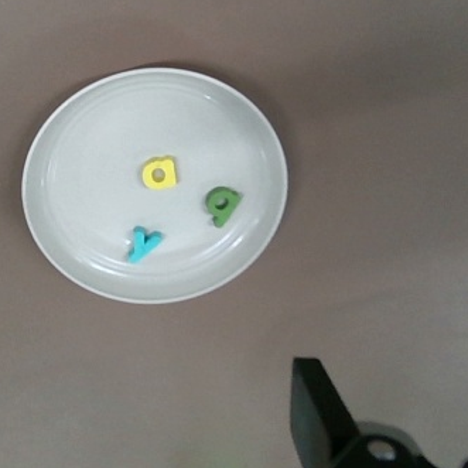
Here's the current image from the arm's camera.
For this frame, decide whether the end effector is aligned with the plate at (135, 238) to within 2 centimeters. no
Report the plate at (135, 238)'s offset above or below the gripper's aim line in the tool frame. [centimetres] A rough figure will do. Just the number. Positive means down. 3
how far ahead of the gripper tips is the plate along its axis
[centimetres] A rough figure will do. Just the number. 28
